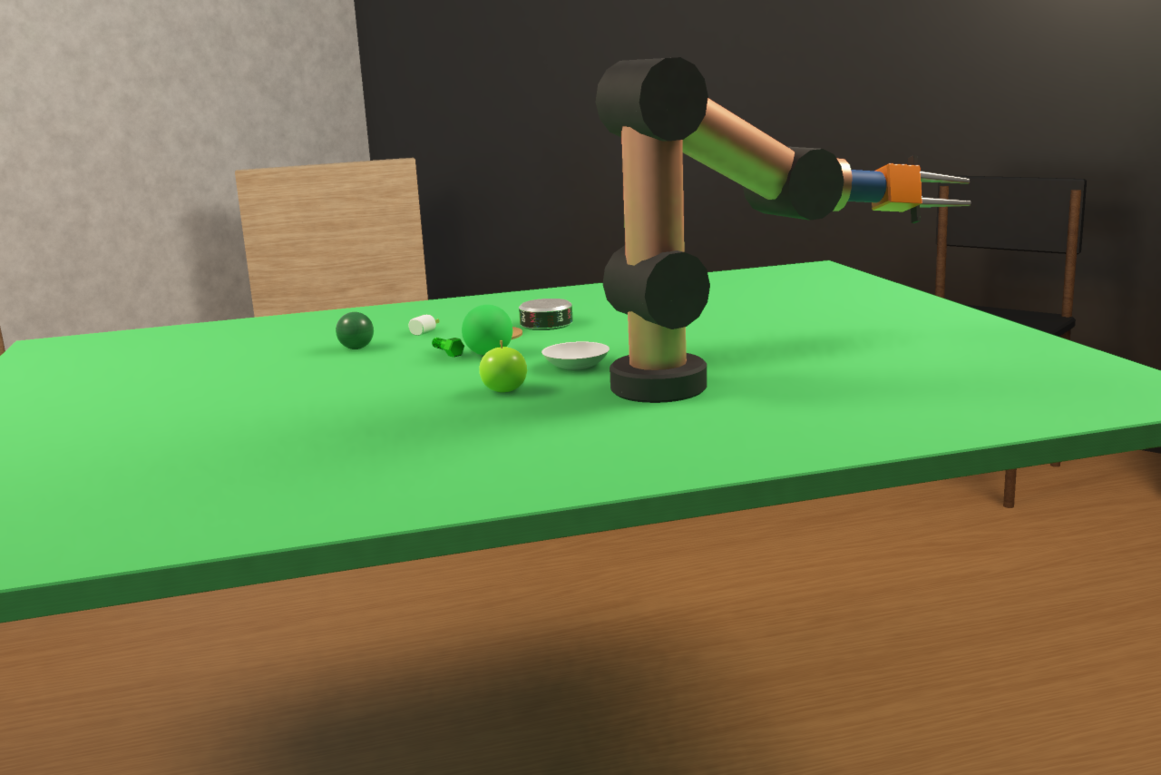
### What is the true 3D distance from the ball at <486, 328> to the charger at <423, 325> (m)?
Around 0.21 meters.

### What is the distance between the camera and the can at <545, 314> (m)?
Around 1.71 meters.

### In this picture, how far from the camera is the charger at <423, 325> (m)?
Around 1.72 meters.

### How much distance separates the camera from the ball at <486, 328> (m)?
Around 1.55 meters.

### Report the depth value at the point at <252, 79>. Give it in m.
Around 4.88 meters.

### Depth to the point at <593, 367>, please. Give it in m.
Around 1.50 meters.

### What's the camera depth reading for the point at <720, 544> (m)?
Around 2.88 meters.

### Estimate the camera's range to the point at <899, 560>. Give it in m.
Around 2.74 meters.

